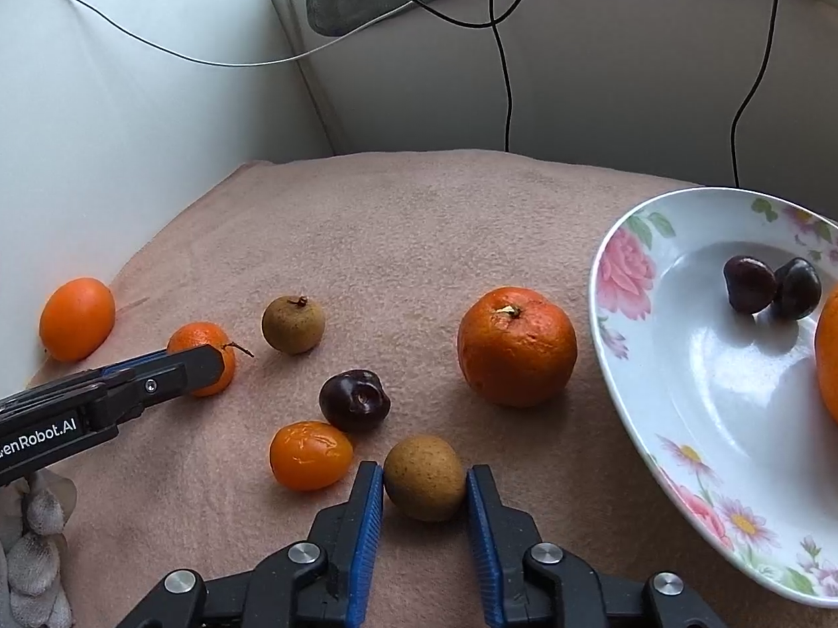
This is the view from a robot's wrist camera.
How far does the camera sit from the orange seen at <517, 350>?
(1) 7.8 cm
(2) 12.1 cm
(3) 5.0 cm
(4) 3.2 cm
2
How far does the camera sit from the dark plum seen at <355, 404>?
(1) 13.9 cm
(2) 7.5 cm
1
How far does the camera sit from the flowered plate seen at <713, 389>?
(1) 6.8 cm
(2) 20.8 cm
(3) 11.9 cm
3
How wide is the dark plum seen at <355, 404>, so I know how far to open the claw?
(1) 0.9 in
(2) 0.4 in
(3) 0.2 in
1
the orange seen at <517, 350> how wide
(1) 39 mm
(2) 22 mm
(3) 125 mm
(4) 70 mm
1
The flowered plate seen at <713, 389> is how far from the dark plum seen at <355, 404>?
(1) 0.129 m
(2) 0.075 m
1
